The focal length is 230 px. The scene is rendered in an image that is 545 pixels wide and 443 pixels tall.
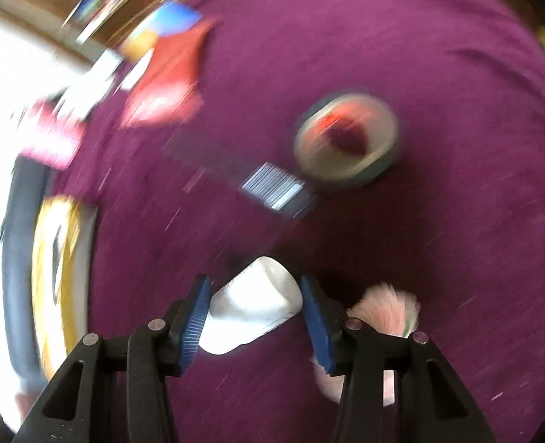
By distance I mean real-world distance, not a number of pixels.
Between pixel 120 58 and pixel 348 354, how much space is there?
57.2 cm

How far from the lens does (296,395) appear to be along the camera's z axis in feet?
0.372

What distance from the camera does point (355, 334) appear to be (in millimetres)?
72

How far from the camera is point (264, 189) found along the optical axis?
149 millimetres

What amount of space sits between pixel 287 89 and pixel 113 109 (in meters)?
0.300

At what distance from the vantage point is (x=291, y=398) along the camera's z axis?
0.373 feet

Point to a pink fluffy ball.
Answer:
(391, 304)

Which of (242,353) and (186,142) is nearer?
(242,353)

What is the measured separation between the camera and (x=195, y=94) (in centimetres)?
19.4

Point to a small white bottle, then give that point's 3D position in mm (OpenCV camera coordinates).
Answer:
[254, 304], at (-8, 38, 103)

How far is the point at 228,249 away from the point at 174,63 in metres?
0.204

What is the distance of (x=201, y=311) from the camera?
3.83 inches

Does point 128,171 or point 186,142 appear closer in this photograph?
point 186,142

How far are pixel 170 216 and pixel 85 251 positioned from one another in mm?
141

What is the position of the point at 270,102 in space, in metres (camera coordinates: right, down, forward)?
(0.000, -0.090, 0.161)

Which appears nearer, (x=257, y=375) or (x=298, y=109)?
(x=257, y=375)

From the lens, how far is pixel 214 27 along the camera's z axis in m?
0.222

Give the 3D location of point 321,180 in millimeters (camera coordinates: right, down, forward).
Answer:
(26, -22, 122)

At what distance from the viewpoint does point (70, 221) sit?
185mm
